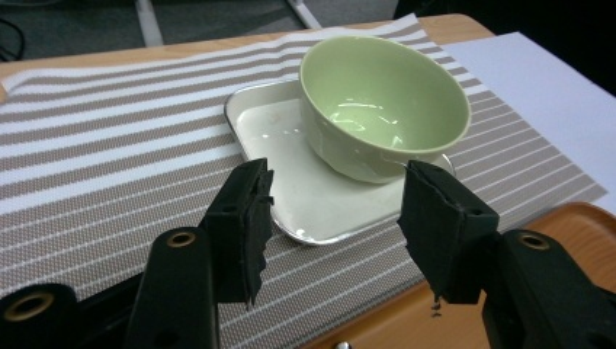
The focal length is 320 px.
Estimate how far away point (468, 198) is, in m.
0.080
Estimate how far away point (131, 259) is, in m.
0.185
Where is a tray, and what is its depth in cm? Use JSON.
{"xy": [327, 207], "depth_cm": 22.6}
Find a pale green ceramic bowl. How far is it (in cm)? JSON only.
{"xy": [385, 108], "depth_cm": 27.1}
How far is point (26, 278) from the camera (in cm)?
17.0
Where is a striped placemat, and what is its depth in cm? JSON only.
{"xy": [121, 153], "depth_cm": 22.8}
